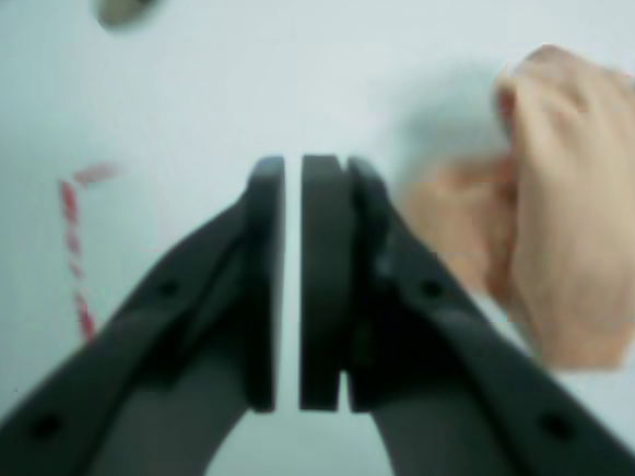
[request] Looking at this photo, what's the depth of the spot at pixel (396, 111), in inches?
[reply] approximately 14.7 in
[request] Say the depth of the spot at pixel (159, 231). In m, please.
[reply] approximately 0.415 m
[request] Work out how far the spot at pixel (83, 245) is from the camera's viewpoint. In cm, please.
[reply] approximately 43.6 cm
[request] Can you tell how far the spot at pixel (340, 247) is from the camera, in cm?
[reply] approximately 9.7 cm
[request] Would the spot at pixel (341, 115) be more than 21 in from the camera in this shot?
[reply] no
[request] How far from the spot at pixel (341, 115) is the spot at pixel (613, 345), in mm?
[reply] approximately 210 mm
